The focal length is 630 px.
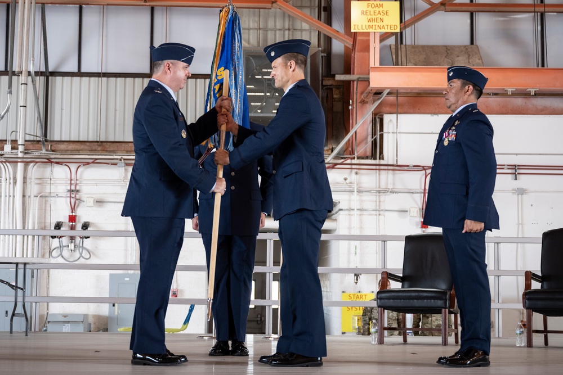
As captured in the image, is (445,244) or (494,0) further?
(494,0)

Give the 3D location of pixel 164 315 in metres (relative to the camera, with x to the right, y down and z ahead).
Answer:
(-0.58, 0.64, 3.14)

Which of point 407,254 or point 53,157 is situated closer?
point 407,254

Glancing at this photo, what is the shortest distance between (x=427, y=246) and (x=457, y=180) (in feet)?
7.92

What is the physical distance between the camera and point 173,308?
10.9 metres

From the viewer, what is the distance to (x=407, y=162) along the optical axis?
423 inches

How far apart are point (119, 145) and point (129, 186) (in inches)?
328

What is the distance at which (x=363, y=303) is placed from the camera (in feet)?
18.9

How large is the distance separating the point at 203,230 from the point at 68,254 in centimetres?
773

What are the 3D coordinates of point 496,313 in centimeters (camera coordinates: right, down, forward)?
(203, 120, 596)

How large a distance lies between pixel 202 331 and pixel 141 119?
8332 millimetres

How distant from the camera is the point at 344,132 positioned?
1141 cm

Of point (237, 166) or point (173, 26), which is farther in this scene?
point (173, 26)

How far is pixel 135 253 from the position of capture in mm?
10891

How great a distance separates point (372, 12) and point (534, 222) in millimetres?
4741

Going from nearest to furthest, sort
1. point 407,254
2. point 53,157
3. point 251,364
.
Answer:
point 251,364 < point 407,254 < point 53,157

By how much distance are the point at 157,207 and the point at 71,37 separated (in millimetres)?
9277

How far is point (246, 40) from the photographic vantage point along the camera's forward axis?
37.2ft

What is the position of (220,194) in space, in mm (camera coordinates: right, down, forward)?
(-335, 40, 3459)

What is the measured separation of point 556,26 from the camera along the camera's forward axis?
1148 centimetres

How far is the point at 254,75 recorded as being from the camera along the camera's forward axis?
1074 centimetres

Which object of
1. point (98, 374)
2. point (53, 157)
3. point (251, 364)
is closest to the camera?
point (98, 374)

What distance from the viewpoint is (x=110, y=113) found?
11305 mm
